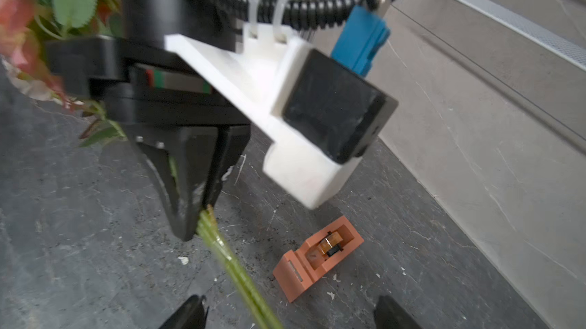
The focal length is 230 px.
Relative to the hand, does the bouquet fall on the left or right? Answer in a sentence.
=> To reach the bouquet, the hand has to go left.
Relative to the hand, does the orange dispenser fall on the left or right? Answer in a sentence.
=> To reach the orange dispenser, the hand has to go right.
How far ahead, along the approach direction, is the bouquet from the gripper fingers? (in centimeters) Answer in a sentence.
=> Moving straight along its axis, the tool tip reaches the level of the bouquet after 12.8 cm.
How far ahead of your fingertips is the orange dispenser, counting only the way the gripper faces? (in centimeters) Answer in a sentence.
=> The remaining forward travel before the fingers are even with the orange dispenser is 15.9 cm.
